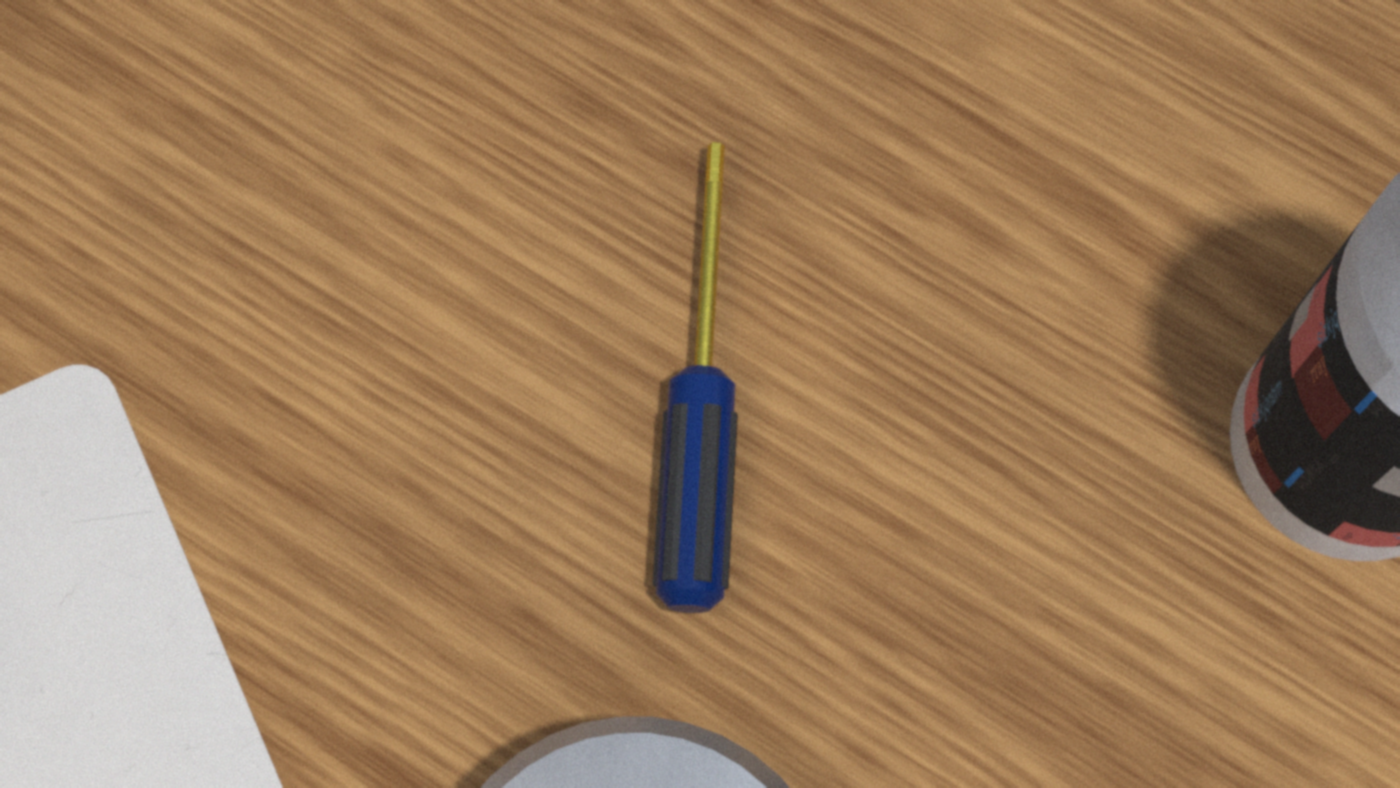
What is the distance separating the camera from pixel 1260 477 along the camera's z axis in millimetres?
496

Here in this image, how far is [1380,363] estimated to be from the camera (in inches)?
16.04

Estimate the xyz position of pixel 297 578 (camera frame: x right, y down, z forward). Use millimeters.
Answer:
(-92, 42, 509)

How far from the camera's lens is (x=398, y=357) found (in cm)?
52.3

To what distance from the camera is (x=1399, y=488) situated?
1.466 feet

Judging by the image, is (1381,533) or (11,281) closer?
(1381,533)

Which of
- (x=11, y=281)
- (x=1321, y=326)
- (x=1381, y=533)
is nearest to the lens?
(x=1321, y=326)

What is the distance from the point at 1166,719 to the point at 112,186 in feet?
0.908

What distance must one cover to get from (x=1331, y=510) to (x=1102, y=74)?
0.126 metres

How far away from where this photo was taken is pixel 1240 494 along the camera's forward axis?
0.510 m

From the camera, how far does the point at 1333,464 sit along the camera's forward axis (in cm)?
45.5

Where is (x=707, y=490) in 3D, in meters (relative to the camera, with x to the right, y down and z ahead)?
(0.002, 0.021, 0.496)

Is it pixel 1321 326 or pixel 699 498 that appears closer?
pixel 1321 326

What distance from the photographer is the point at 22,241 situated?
1.749 feet

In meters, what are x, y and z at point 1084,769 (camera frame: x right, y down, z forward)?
(0.085, 0.083, 0.493)

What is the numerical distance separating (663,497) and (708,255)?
0.059 meters

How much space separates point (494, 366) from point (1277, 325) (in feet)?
0.601

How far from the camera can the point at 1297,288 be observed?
0.524 m

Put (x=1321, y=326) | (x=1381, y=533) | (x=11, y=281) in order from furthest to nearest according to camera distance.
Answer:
1. (x=11, y=281)
2. (x=1381, y=533)
3. (x=1321, y=326)

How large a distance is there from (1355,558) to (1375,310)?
0.116m

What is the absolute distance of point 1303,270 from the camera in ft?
1.724

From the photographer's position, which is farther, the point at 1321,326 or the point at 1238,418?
the point at 1238,418
